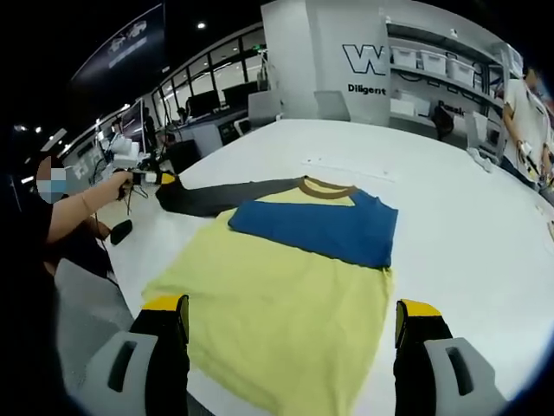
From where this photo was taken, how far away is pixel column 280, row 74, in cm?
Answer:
199.8 cm
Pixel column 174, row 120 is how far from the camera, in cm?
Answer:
426.2 cm
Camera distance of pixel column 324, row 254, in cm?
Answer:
27.2 cm
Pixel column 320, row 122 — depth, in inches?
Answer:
36.7 in
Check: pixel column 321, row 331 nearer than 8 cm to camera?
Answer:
no
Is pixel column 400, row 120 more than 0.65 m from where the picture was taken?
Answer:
yes
